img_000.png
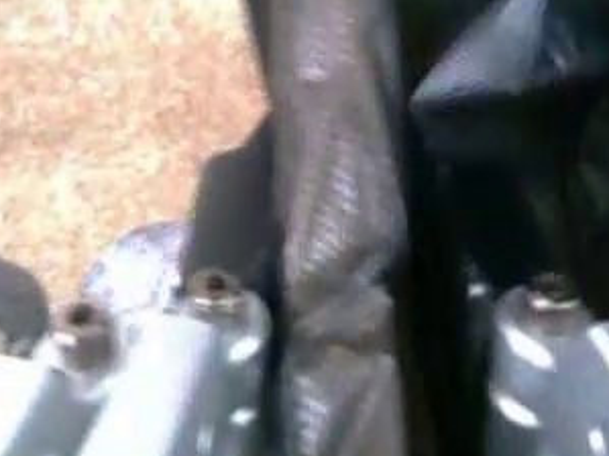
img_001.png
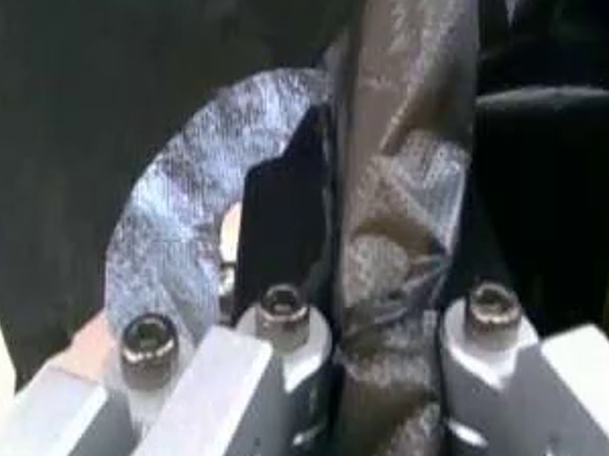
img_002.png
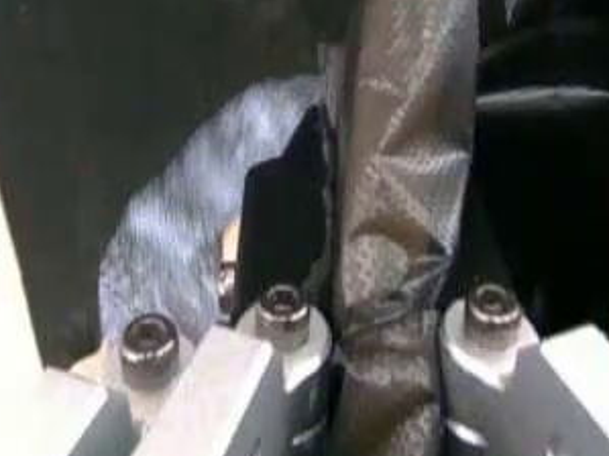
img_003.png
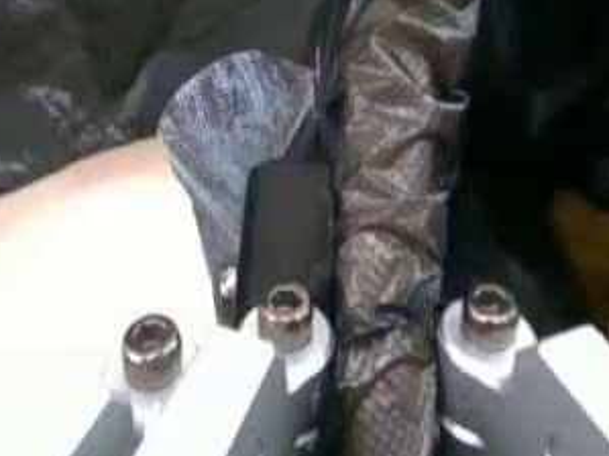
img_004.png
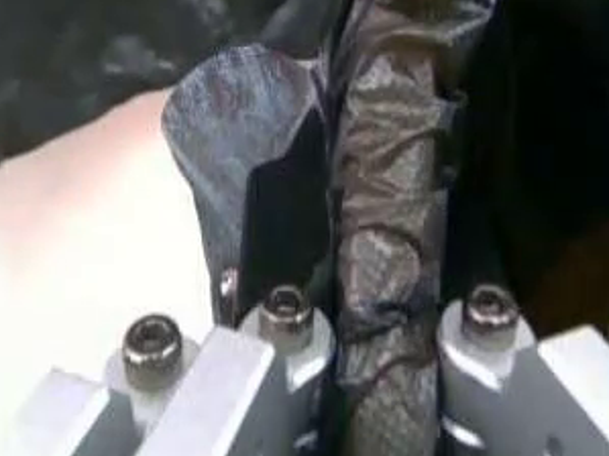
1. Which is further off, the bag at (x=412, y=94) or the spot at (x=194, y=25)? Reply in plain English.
The spot at (x=194, y=25) is the more distant one.
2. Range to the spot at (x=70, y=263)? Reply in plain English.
I'd estimate 379 mm.
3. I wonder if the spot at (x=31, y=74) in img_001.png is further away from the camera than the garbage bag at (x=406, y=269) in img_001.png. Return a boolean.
true
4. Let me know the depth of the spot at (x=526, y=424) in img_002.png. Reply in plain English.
Looks like 85 mm.
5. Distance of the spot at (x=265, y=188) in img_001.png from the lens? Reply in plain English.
It's roughly 117 mm from the lens.
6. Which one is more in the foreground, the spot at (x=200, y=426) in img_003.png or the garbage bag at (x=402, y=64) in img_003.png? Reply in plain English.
Pretty sure it's the spot at (x=200, y=426) in img_003.png.
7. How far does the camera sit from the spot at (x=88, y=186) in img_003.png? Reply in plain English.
It's roughly 379 mm from the lens.
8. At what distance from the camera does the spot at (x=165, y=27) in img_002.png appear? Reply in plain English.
About 257 mm.
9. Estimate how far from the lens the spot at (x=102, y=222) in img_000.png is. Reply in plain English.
Depth: 336 mm.
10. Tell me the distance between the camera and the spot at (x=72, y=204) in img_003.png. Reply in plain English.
It's 376 mm away.
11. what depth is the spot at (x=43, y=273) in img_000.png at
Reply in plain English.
Around 324 mm.
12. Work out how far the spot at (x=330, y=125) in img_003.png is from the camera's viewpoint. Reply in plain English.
About 115 mm.
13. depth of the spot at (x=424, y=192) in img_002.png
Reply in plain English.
The spot at (x=424, y=192) in img_002.png sits about 104 mm away.
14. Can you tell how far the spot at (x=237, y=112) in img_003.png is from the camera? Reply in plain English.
Close to 123 mm.
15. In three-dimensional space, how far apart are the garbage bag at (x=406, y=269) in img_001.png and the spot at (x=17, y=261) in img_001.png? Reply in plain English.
They're about 189 mm apart.
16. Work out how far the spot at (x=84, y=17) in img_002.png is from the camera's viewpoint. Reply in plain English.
About 221 mm.
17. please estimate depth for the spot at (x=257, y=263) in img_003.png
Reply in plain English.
106 mm, roughly.
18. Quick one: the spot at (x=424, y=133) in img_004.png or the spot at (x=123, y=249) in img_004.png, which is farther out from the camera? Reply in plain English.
The spot at (x=123, y=249) in img_004.png.
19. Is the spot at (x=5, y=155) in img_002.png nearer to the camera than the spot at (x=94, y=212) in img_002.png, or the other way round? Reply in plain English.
It's the spot at (x=5, y=155) in img_002.png.
